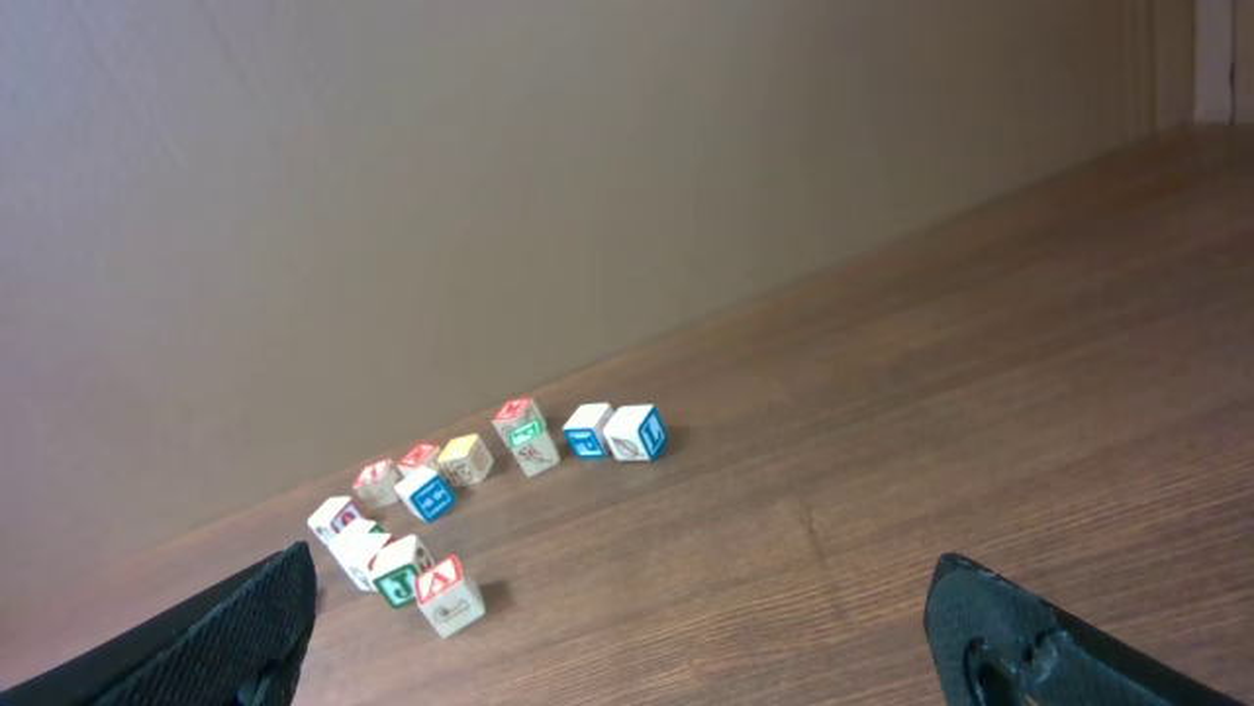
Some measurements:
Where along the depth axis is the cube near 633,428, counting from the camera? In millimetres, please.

444

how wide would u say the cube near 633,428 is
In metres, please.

0.043

